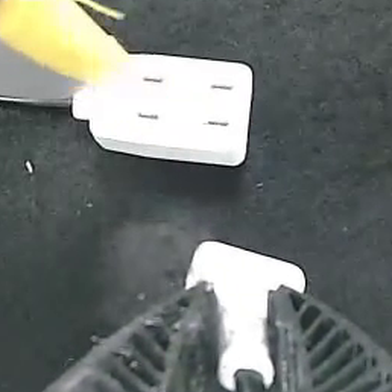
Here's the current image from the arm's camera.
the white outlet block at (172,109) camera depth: 0.21 meters
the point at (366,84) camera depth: 0.24 meters
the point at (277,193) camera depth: 0.23 meters
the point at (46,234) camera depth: 0.23 meters
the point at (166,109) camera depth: 0.21 meters
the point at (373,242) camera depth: 0.23 meters
